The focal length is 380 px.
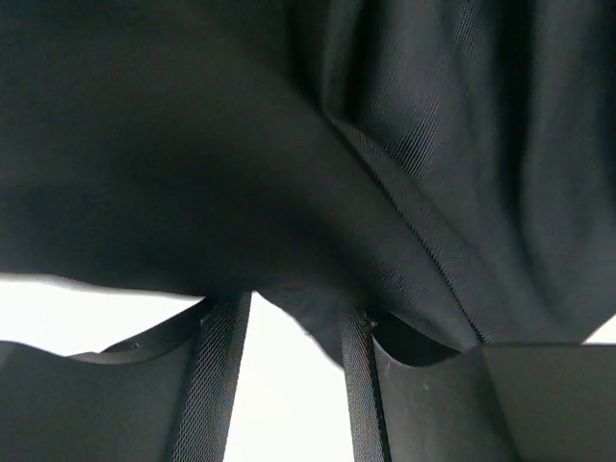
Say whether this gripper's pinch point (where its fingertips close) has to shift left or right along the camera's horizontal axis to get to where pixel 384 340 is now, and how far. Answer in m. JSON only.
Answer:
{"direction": "right", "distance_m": 0.023}

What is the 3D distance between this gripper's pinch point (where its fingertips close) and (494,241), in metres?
0.09

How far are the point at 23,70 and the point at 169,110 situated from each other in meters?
0.03

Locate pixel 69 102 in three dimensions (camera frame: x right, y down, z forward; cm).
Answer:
(-5.9, -3.3, 9.3)

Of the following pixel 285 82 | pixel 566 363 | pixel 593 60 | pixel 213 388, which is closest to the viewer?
pixel 566 363

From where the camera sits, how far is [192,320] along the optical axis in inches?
3.70

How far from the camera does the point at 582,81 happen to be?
5.46 inches

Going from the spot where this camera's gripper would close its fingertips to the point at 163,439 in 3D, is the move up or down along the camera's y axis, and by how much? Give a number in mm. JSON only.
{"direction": "down", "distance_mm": 20}

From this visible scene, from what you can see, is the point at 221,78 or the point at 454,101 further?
the point at 454,101

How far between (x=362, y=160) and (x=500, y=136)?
2.35 inches

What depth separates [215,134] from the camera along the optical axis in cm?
10.7

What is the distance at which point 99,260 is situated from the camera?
11.5cm

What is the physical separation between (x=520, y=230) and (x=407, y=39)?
0.10 meters

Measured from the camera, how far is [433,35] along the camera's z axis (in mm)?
114

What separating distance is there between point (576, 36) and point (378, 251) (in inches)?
3.95

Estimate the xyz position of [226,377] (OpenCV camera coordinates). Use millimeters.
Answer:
(-22, 39, 103)

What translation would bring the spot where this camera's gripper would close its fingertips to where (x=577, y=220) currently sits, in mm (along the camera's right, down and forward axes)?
(130, -23, 23)

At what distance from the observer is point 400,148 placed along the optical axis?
0.13 m

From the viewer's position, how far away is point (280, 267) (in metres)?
0.13

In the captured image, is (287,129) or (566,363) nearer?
(566,363)

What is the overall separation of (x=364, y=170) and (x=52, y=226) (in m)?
0.10

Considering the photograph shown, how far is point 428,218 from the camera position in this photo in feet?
0.47

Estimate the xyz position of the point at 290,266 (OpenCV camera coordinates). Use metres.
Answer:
(-0.006, 0.011, 0.128)

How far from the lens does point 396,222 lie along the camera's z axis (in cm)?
13.6

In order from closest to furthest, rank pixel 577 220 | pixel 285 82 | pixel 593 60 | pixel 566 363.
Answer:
pixel 566 363
pixel 285 82
pixel 593 60
pixel 577 220

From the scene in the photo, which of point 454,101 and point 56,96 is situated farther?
point 454,101

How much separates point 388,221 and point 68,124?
0.10 meters
